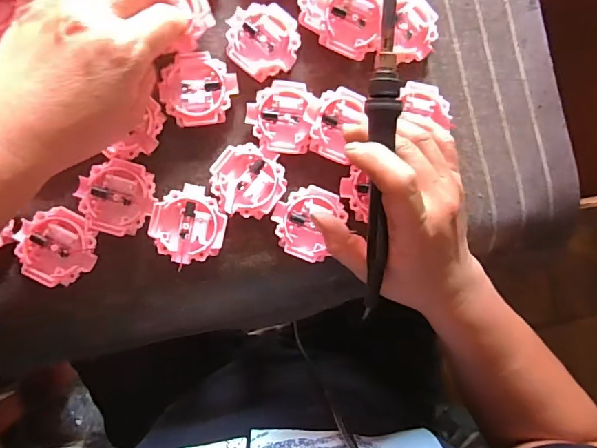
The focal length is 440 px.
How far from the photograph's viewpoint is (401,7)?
333 mm

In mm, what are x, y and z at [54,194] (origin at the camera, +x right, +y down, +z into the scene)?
(-177, -22, 322)

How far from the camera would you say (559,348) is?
3.603ft

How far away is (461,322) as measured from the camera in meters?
0.313

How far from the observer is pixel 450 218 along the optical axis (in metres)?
0.272

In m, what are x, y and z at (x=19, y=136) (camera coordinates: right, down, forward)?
(-0.145, -0.045, 0.232)

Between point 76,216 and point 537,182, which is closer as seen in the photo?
point 76,216

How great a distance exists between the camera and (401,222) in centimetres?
25.6

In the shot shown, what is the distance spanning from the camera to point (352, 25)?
0.320 meters

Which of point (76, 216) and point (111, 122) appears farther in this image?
point (76, 216)

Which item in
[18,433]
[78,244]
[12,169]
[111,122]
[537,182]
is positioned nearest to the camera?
[12,169]

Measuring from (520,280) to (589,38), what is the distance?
548 mm

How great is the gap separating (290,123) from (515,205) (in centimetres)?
18.9

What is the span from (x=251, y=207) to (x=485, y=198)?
184 millimetres

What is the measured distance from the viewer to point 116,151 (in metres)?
0.318

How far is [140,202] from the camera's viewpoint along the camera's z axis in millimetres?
315

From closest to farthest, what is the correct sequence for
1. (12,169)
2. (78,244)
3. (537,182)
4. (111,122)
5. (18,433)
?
(12,169), (111,122), (78,244), (537,182), (18,433)

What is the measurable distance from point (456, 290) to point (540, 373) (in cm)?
11.7

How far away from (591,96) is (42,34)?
2.929 feet

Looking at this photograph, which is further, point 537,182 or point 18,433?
point 18,433

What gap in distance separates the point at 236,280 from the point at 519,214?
23.1 centimetres

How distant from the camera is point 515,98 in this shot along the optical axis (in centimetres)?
34.9

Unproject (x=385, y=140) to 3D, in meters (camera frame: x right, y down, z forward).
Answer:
(0.054, -0.051, 0.269)
